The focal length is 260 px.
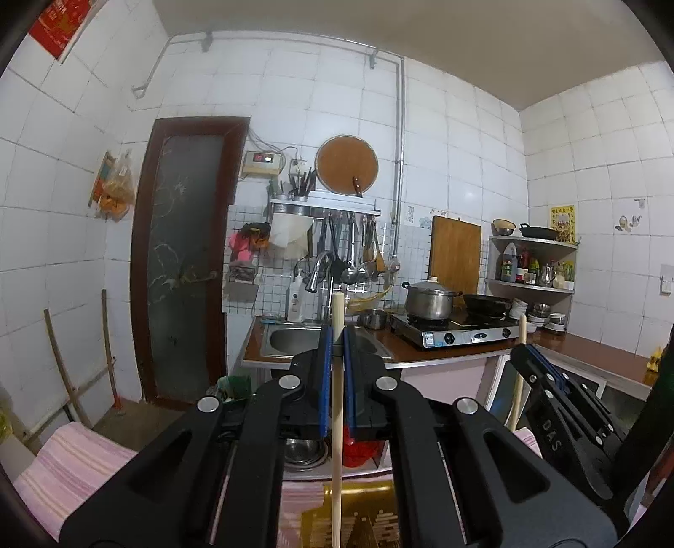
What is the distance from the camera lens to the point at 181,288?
1304mm

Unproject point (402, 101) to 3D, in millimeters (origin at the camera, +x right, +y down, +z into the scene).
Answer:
(442, -1129, 1458)

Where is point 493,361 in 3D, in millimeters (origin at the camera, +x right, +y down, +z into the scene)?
(803, 475, 1106)

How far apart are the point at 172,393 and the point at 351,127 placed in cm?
205.4

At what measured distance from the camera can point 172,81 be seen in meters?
1.132

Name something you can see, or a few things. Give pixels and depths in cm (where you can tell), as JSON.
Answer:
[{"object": "kitchen counter", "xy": [421, 356], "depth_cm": 100.1}, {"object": "yellow box", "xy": [362, 518]}, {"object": "pale wooden chopstick", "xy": [336, 421]}, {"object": "gas stove", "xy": [460, 330], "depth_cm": 111.1}, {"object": "steel sink", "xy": [291, 341], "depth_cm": 107.3}, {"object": "lidded pot", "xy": [430, 299], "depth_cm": 115.1}]

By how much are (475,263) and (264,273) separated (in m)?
1.383

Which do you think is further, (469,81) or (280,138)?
(469,81)

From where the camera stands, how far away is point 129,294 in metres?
1.218

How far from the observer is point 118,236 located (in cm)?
116.8

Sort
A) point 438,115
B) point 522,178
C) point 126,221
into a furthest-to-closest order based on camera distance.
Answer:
point 522,178 → point 438,115 → point 126,221

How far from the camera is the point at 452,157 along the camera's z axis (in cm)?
158.4

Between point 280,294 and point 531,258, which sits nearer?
point 280,294

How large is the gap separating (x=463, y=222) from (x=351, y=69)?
4.260 feet

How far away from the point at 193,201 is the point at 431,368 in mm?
1486

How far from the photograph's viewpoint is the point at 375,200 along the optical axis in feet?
4.843

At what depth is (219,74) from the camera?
1203 millimetres

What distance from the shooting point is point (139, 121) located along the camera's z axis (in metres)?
1.114
